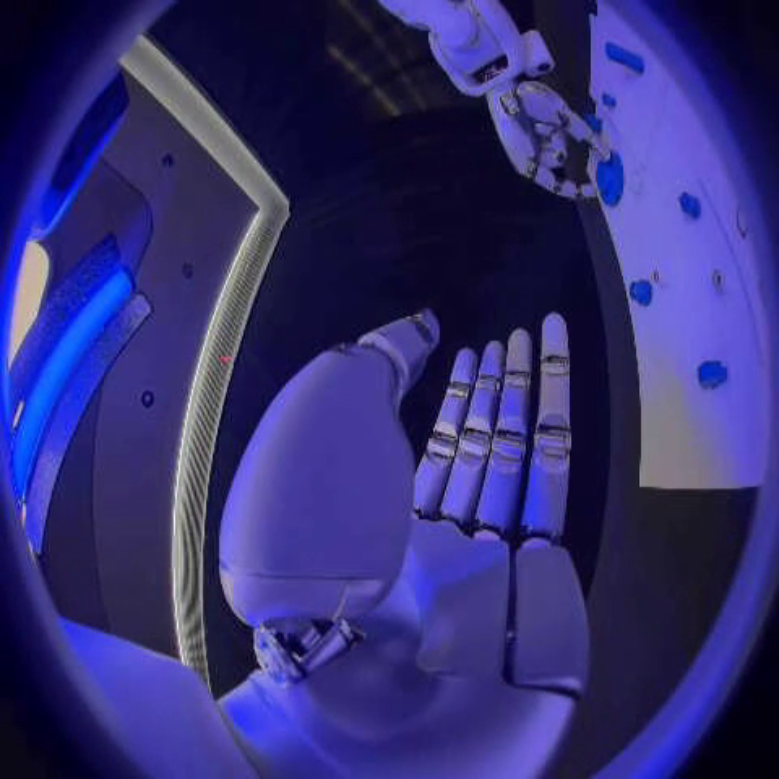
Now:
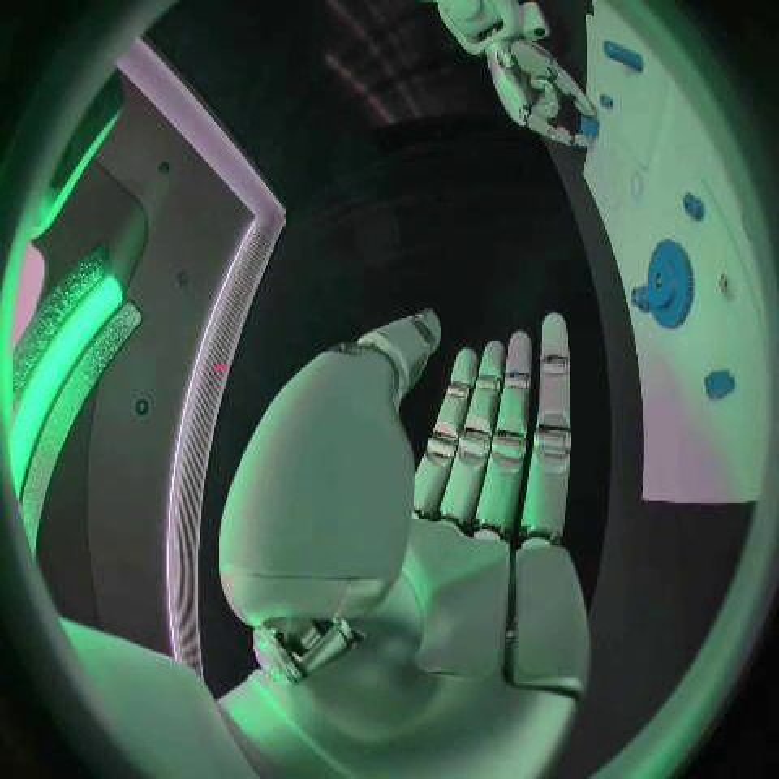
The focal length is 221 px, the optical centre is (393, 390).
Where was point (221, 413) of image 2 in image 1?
[226, 404]
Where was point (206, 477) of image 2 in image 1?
[211, 473]
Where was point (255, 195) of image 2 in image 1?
[259, 187]
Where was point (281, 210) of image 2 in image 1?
[285, 202]
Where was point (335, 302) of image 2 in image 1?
[339, 295]
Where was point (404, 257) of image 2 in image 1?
[408, 250]
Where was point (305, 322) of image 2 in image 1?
[310, 314]
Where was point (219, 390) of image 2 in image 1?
[224, 383]
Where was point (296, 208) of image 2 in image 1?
[300, 200]
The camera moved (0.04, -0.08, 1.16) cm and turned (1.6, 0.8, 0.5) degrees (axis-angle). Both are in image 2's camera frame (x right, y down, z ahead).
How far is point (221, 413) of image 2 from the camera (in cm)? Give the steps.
Match in image 1: (226, 404)
Lens distortion: too large to triangulate
Depth by eye ≈ 103.1 cm
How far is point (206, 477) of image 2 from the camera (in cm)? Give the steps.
Match in image 1: (211, 473)
Lens distortion: too large to triangulate
Depth by eye ≈ 94.6 cm
